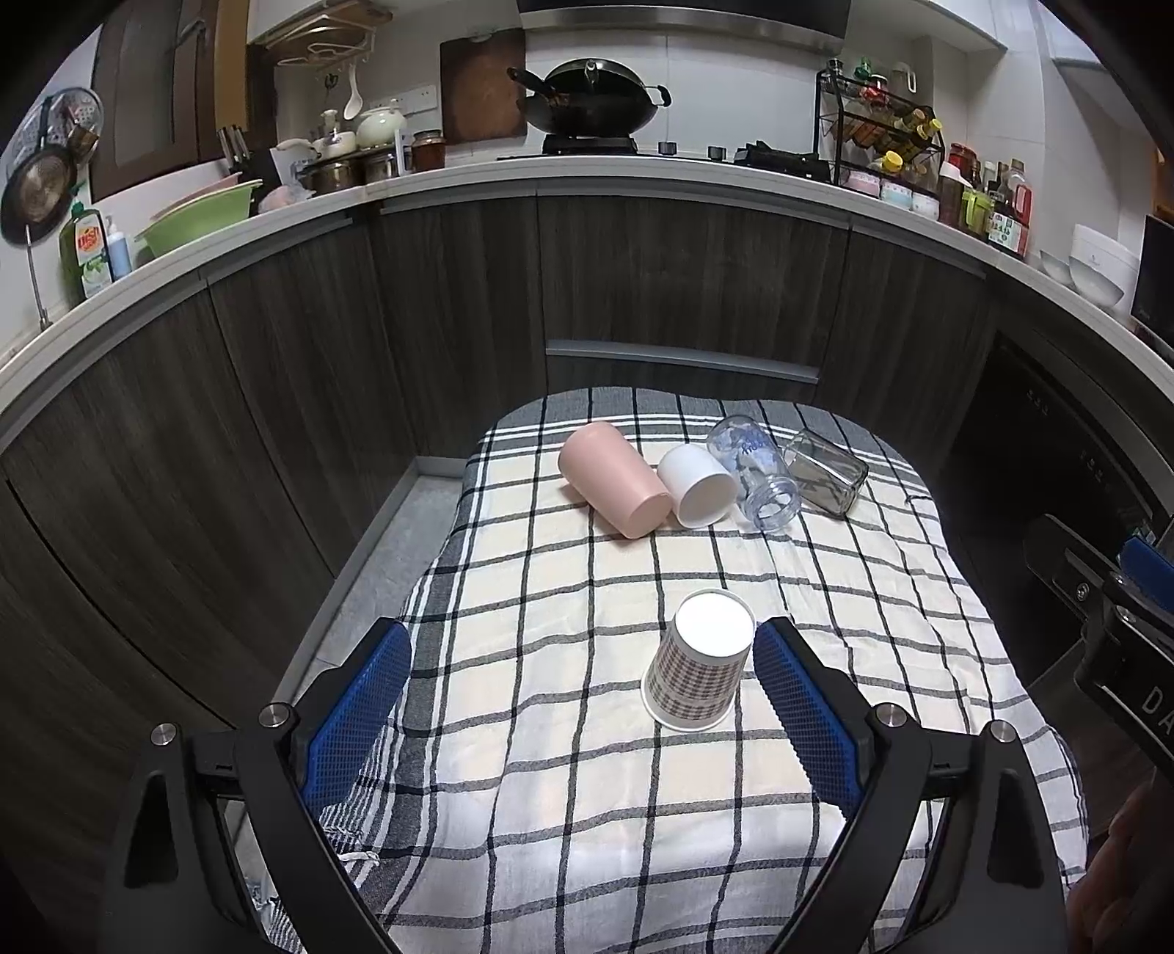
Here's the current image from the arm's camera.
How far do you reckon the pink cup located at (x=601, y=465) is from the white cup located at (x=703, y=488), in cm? 10 centimeters
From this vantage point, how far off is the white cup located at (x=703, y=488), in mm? 408 millimeters
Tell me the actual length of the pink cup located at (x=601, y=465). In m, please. 0.12 meters
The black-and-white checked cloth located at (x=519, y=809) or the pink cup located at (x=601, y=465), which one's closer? the black-and-white checked cloth
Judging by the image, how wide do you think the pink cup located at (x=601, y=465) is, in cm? 7 centimeters
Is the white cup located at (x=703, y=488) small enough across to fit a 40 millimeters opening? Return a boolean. false
